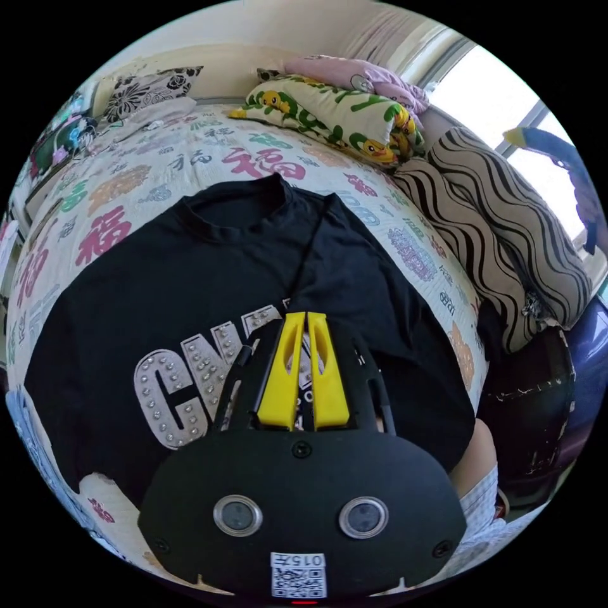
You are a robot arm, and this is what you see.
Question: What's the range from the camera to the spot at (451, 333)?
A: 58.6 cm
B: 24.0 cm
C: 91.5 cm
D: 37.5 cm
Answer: D

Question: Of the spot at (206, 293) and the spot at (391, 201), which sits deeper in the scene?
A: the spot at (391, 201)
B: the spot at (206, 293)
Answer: A

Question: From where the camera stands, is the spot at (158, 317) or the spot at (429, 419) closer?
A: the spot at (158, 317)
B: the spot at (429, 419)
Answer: A

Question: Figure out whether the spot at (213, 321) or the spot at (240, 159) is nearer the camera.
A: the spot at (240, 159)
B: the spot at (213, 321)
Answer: B

